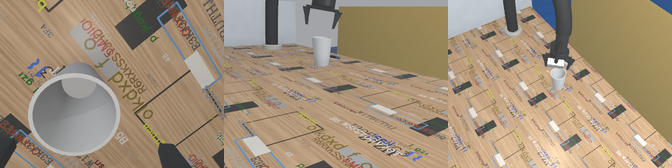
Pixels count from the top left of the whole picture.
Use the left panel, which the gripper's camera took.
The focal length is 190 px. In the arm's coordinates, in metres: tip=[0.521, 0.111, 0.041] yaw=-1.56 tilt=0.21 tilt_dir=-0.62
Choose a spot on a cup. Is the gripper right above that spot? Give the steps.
Cup: at (74, 111)
Going straight down, the gripper lands at: (86, 81)
Gap right in the image ≈ -0.012 m
Gap up in the image ≈ -0.024 m
Image right, in the arm's axes = (cos(yaw), sin(yaw)) = (cos(-1.56), sin(-1.56)) = (0.011, -1.000)
Image up, in the arm's axes = (-sin(yaw), cos(yaw)) = (1.000, 0.011)
Move = gap right · image right + gap up · image up = -0.012 · (0.011, -1.000) + (-0.024) · (1.000, 0.011) = (-0.024, 0.012) m
Goal = tip + move = (0.521, 0.111) + (-0.024, 0.012) = (0.497, 0.123) m
Length of the move = √((-0.024)² + 0.012²) = 0.027 m
Lined up (within 0.02 m)? 0.027 ≥ 0.02, so no
